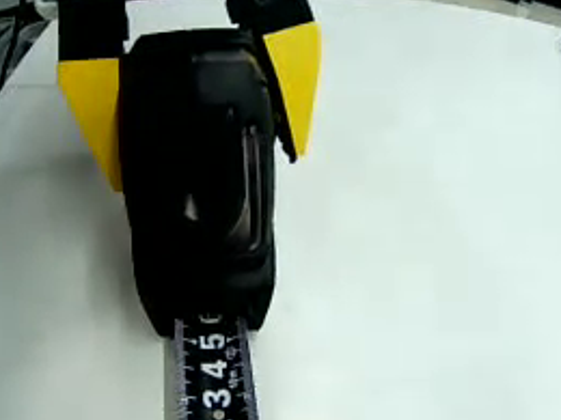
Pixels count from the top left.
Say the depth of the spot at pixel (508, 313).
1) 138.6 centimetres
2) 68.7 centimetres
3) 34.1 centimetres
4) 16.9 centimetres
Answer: 4
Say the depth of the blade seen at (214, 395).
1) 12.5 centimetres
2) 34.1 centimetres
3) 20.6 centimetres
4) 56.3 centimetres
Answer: 1
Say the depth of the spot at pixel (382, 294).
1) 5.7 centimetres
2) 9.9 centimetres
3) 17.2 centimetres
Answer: 3
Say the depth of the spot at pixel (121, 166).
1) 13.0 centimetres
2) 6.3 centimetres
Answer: 1
